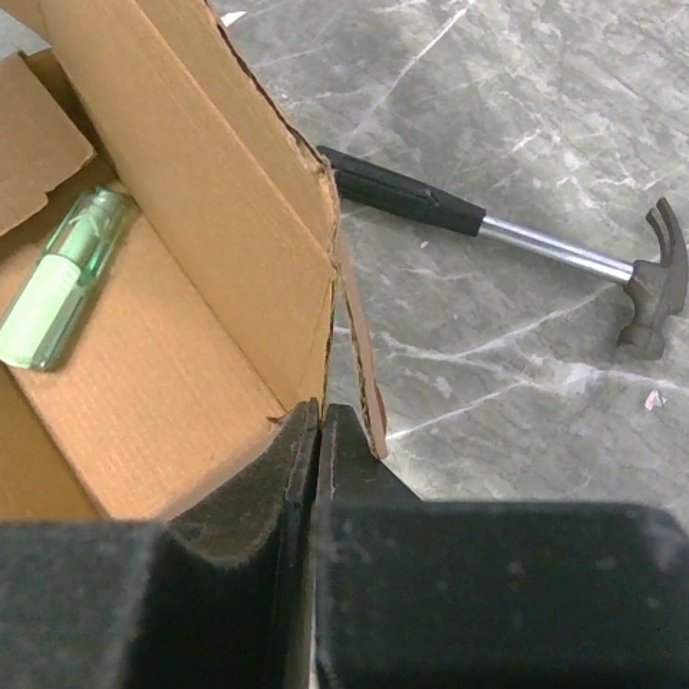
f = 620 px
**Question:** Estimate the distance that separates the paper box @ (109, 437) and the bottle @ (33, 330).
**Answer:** Roughly 0.054 metres.

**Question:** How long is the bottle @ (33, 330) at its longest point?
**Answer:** Roughly 0.086 metres.

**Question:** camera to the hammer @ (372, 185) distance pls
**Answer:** Roughly 0.267 metres.

